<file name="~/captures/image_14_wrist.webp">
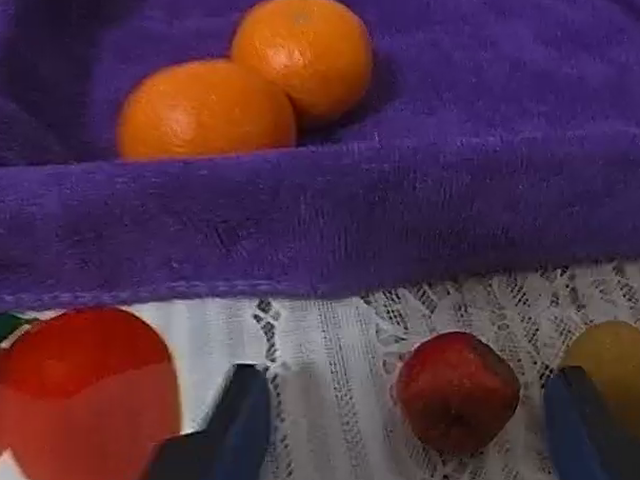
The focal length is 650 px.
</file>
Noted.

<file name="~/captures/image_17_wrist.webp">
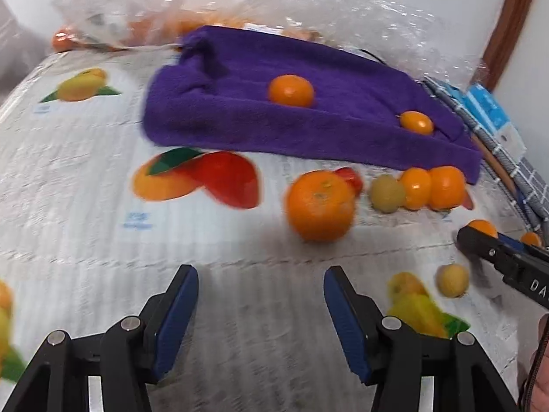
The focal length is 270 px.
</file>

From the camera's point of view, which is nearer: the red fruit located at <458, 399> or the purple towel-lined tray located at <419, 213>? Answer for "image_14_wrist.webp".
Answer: the red fruit
